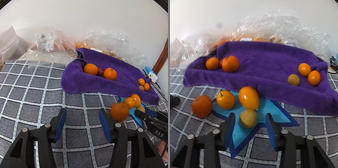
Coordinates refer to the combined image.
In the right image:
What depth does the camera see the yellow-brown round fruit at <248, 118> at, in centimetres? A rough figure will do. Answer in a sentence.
The estimated depth of the yellow-brown round fruit at <248, 118> from the camera is 11 cm.

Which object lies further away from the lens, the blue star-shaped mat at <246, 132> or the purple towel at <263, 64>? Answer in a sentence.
Out of the blue star-shaped mat at <246, 132> and the purple towel at <263, 64>, the one further from the camera is the purple towel.

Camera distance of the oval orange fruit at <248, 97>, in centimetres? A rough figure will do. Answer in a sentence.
In this image, the depth of the oval orange fruit at <248, 97> is roughly 13 cm.

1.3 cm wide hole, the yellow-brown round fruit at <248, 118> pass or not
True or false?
False.

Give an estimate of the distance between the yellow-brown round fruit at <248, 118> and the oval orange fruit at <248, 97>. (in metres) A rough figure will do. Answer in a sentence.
The yellow-brown round fruit at <248, 118> and the oval orange fruit at <248, 97> sit about 0.03 m from each other.

